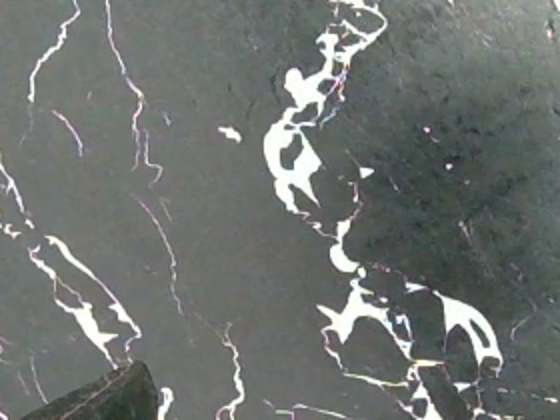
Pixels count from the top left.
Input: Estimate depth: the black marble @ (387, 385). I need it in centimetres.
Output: 24.8 centimetres
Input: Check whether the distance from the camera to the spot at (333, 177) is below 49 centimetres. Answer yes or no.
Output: yes
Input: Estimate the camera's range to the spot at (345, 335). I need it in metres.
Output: 0.248 metres
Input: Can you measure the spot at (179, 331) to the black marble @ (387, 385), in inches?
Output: 2.8 inches
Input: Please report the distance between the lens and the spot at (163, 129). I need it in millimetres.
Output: 248 millimetres
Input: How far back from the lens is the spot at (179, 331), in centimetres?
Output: 26.3 centimetres
